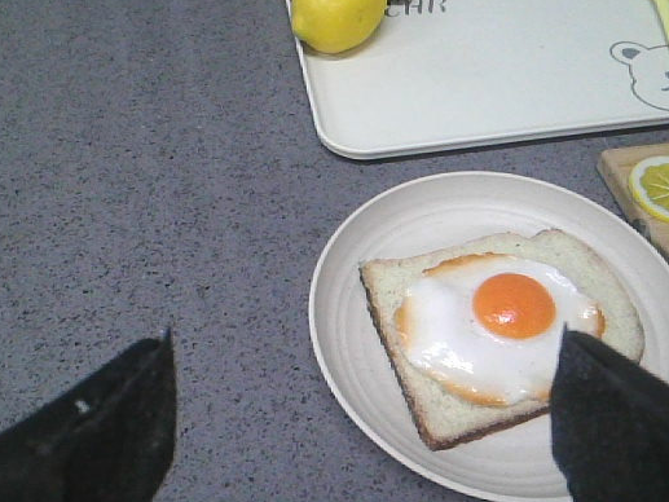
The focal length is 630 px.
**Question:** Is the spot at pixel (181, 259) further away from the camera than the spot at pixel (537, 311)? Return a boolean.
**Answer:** True

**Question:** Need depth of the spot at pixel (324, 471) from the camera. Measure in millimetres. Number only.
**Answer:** 301

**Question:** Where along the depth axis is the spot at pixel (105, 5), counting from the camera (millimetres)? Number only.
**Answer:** 561

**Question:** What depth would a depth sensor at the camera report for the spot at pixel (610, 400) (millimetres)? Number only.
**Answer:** 88

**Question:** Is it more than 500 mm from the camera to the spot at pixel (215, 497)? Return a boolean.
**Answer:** False

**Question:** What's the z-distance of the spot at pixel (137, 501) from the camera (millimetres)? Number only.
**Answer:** 92

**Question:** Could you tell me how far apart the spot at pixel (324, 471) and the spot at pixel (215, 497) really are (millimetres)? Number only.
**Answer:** 50

